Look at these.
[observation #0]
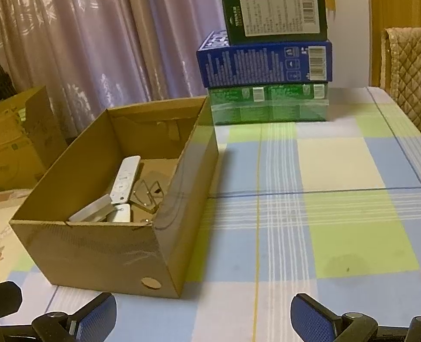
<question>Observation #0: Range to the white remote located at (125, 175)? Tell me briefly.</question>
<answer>608 mm or so.</answer>
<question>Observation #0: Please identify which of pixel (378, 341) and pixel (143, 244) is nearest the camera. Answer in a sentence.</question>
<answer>Pixel (378, 341) is in front.</answer>
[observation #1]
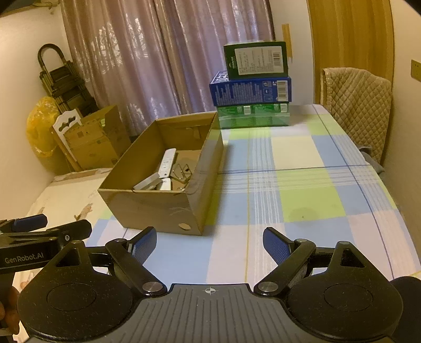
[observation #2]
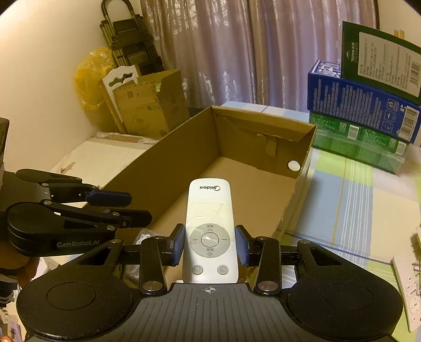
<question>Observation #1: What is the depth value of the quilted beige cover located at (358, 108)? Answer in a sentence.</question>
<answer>Its depth is about 678 mm.</answer>
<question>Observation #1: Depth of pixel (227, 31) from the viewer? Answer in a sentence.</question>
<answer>I'd say 1221 mm.</answer>
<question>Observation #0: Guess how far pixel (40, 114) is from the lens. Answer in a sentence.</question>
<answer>The camera is 1249 mm from pixel (40, 114).</answer>
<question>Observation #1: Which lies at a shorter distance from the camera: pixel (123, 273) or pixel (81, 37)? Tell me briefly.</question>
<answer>Pixel (123, 273), it seems.</answer>
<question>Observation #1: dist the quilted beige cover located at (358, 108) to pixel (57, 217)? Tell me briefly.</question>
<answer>Just about 1799 mm.</answer>
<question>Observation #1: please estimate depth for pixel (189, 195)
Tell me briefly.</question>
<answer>Close to 332 mm.</answer>
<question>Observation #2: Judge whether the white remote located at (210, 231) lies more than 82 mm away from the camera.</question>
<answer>Yes</answer>
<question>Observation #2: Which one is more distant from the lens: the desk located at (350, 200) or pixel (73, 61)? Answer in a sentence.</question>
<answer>I'd go with pixel (73, 61).</answer>
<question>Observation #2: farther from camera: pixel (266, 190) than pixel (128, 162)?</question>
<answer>No</answer>
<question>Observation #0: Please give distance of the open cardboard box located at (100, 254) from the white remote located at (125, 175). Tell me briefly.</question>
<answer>Somewhere around 272 mm.</answer>
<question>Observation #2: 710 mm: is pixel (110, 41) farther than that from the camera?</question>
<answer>Yes</answer>
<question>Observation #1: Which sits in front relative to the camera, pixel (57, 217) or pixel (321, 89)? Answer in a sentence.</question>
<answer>The closer one is pixel (321, 89).</answer>
